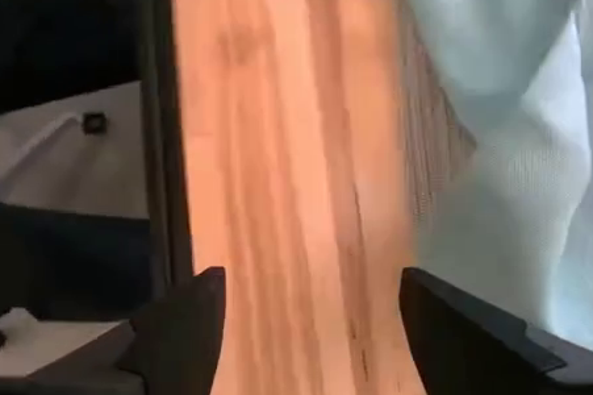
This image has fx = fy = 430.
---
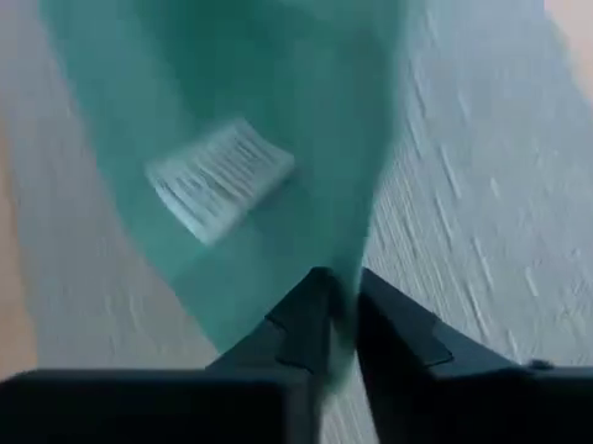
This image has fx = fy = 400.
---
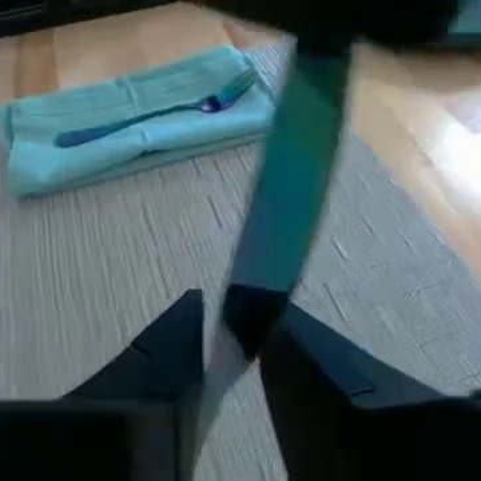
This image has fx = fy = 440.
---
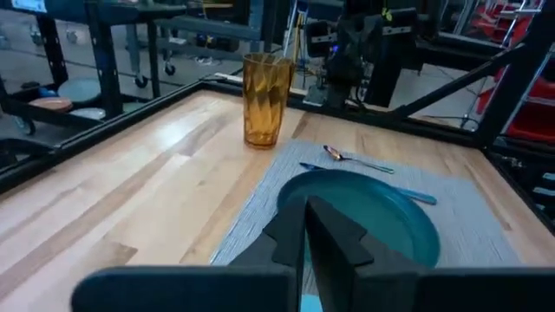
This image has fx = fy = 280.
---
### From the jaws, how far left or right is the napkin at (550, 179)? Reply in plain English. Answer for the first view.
About 72 millimeters to the right, I think.

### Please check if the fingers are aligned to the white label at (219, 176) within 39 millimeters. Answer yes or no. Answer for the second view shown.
No

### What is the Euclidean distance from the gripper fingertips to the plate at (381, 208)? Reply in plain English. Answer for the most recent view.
About 348 millimeters straight-line.

